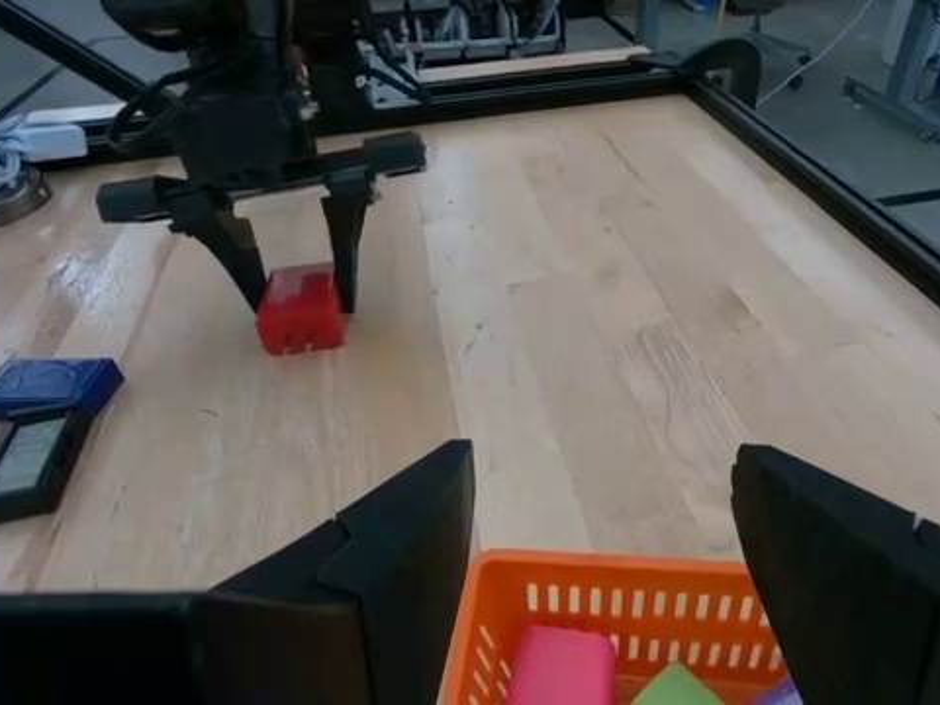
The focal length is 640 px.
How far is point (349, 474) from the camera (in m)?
0.30
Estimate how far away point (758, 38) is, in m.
3.27
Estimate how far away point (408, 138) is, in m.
0.37
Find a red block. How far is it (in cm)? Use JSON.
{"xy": [298, 312], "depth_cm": 36.5}
